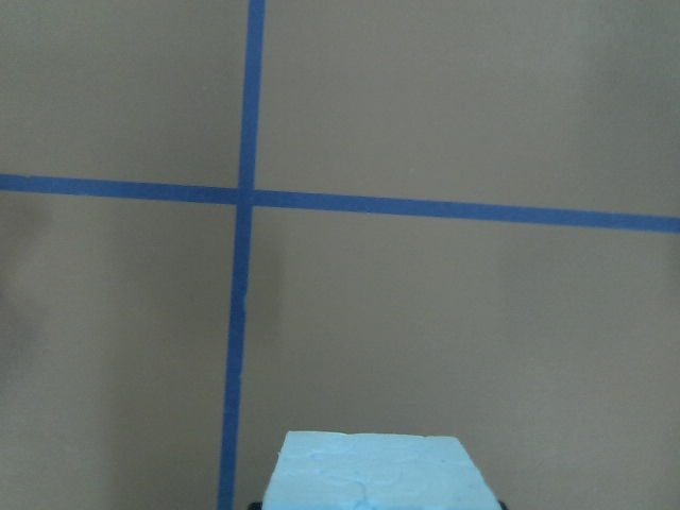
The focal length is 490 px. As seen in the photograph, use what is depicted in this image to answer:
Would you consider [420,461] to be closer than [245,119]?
Yes

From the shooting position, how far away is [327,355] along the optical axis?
1.016 feet

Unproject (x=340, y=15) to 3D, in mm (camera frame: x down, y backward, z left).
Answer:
(-147, -299, 0)

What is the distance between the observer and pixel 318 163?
0.303 metres

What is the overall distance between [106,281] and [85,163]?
2.84 inches

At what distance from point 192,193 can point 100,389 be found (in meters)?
0.133

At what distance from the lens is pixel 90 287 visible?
0.984 ft

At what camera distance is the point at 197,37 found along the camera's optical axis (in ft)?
0.972

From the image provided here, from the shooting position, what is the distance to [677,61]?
30.8 centimetres

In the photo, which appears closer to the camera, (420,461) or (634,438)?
(420,461)

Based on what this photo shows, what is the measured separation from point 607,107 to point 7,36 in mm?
367

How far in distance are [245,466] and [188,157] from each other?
19.6 cm

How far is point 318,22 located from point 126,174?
0.485ft

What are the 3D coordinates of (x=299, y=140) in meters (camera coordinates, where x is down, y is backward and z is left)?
(-0.071, -0.302, 0.025)

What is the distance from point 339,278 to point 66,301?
0.547 ft

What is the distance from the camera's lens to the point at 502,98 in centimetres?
30.5

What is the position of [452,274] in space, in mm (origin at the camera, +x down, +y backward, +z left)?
(11, -310, -70)

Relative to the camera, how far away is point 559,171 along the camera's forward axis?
309 millimetres

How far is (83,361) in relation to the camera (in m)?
0.302

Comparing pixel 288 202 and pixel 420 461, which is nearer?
pixel 420 461

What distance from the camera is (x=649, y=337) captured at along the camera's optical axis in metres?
0.316
